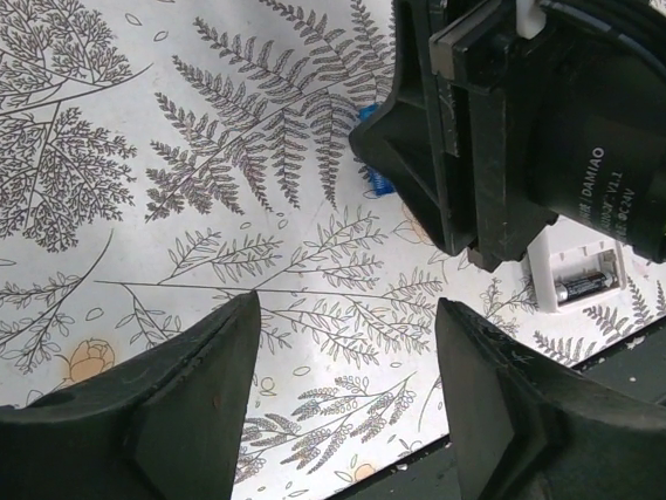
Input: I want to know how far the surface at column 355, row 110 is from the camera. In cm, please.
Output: 24.1
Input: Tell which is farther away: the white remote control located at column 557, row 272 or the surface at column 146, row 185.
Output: white remote control located at column 557, row 272
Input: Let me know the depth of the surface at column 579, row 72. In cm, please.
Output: 12.1
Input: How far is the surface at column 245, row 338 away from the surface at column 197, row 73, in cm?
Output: 13.8
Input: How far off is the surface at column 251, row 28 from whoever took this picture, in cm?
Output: 22.7
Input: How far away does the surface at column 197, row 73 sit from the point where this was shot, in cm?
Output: 22.0
